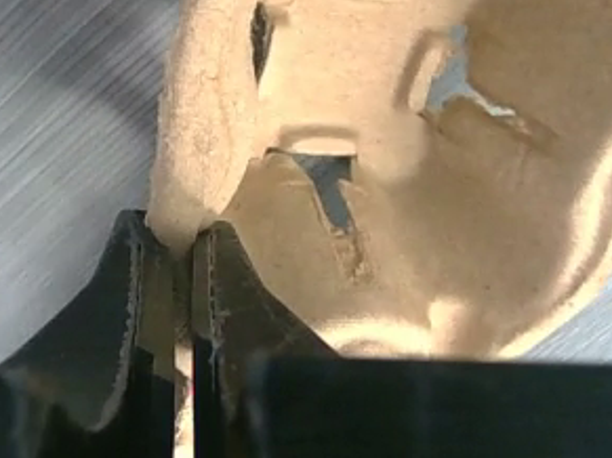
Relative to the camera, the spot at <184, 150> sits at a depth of 12.1 centimetres.
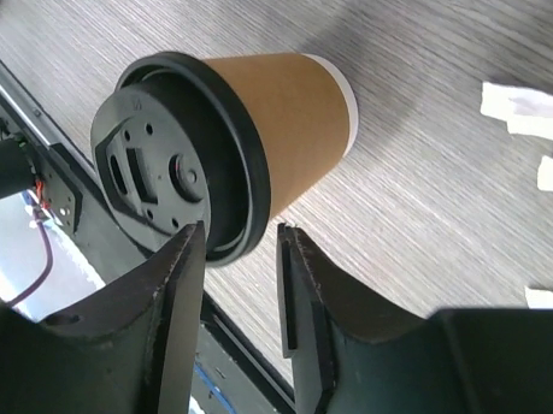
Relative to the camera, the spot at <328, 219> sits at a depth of 27.1 centimetres.
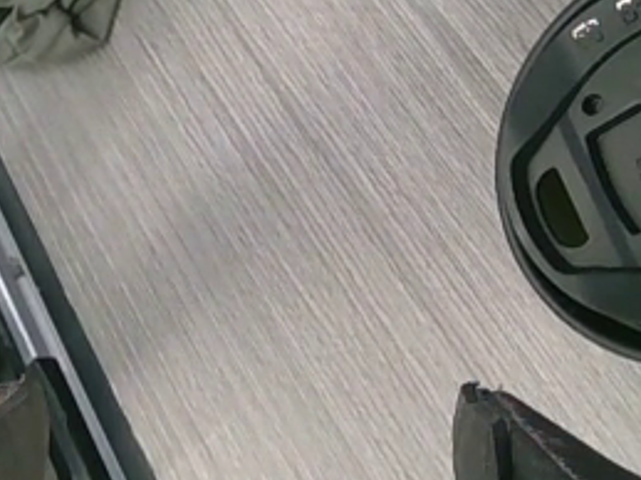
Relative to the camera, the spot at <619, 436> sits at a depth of 30.5 centimetres.
